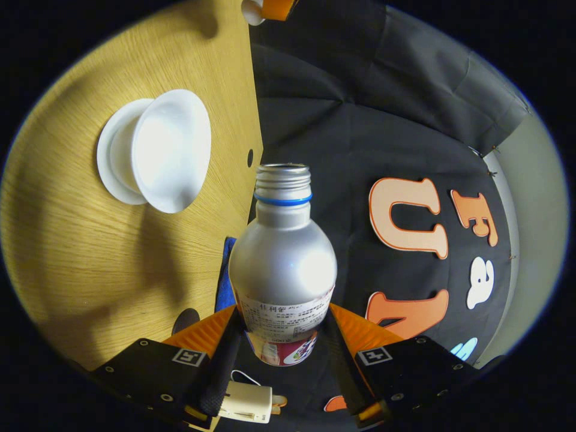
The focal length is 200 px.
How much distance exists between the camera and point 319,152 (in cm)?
62.7

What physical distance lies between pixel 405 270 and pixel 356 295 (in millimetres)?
173

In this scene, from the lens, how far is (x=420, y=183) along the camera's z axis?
58.1cm

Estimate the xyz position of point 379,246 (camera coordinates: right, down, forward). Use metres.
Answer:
(0.267, 0.100, 0.510)

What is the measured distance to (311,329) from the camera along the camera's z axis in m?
0.101

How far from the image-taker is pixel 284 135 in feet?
2.006

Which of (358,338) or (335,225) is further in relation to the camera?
(335,225)

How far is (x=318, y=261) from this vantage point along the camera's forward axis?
3.44 inches

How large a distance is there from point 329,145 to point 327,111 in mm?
153

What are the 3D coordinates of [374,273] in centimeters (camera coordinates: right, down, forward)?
(24.3, 17.9, 47.7)

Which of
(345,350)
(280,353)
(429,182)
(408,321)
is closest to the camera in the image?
(345,350)

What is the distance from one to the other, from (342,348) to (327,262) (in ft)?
0.185

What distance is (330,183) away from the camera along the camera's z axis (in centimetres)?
60.1

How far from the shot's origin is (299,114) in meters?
0.591

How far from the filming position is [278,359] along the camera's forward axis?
0.112 metres

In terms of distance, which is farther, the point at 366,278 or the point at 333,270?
the point at 366,278

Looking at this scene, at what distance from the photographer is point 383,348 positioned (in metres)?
0.064

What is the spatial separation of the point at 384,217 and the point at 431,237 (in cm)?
19.3

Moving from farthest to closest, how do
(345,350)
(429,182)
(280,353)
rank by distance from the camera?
(429,182)
(280,353)
(345,350)

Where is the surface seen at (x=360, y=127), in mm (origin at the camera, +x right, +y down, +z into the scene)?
(269, -372, 608)

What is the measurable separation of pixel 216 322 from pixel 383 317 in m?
0.519

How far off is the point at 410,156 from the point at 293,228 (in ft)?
2.469

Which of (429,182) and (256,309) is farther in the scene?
(429,182)
